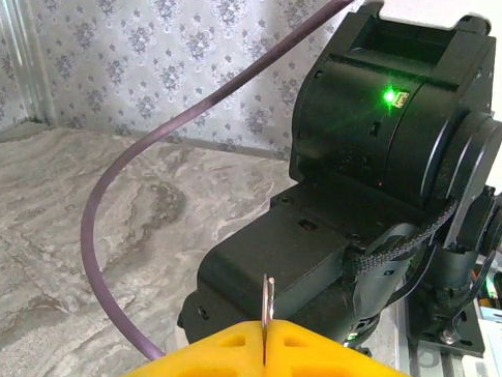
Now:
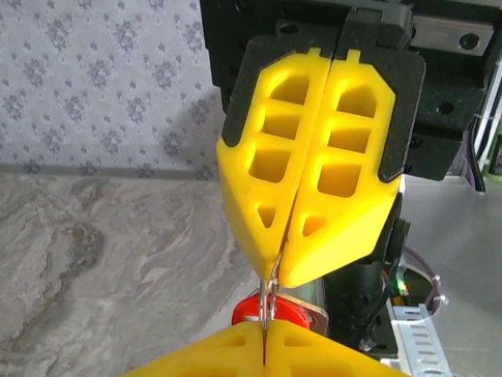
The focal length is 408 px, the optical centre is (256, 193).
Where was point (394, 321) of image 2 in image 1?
[481, 321]
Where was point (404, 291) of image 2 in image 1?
[493, 294]
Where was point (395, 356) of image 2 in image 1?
[481, 356]
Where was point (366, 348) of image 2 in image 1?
[449, 341]
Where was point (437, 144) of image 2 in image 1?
moved
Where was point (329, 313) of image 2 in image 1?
[408, 302]
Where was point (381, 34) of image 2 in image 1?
moved
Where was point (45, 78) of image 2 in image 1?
[147, 46]
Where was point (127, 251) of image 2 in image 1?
[207, 213]
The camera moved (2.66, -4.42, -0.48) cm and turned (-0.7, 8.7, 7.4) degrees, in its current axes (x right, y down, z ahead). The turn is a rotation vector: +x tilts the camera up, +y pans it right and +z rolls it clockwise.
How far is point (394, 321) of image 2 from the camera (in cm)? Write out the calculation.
Same point in image 1: (481, 321)
Lens distortion: small
Corrected for the turn = (481, 321) rotated by (0.7, -8.7, -7.4) degrees = (418, 283)
Shift in y = 283 − 321 = -38 px
Pixels from centre = 283 − 193 = 90 px
Depth = (focal length × move down − pixels from centre × move ahead) / shift = (408 × (-4.42) − 90 × (-0.48)) / (-38) = (-1803.36 − (-43.2)) / (-38) = -1760.16 / (-38) = 46.3 cm
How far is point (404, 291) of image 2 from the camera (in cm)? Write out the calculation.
Same point in image 1: (493, 294)
Lens distortion: small
Corrected for the turn = (493, 294) rotated by (0.7, -8.7, -7.4) degrees = (426, 256)
Shift in y = 256 − 291 = -35 px
Pixels from centre = 256 − 193 = 63 px
Depth = (focal length × move down − pixels from centre × move ahead) / shift = (408 × (-4.42) − 63 × (-0.48)) / (-35) = (-1803.36 − (-30.24)) / (-35) = -1773.12 / (-35) = 50.7 cm
